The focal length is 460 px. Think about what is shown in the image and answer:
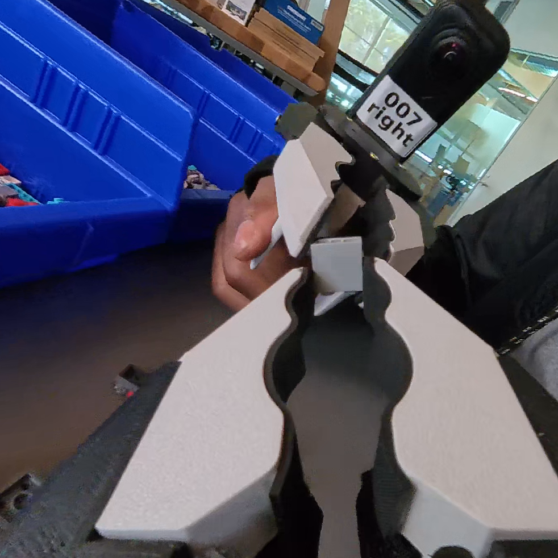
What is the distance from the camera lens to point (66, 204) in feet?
0.72

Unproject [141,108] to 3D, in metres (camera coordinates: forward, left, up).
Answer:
(0.272, 0.072, 0.091)

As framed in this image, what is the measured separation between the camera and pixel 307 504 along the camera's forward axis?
20.5 cm

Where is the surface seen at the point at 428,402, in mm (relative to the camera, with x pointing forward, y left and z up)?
(80, -28, -23)

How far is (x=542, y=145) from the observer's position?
4383 mm

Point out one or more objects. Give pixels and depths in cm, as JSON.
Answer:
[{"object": "brick", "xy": [338, 263], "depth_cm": 14.3}]

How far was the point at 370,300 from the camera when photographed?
128 millimetres

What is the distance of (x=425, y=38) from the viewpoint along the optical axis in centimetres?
23.3

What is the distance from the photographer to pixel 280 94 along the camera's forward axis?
2.269 feet

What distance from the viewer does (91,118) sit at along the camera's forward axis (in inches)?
11.17

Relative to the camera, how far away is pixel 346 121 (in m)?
0.25
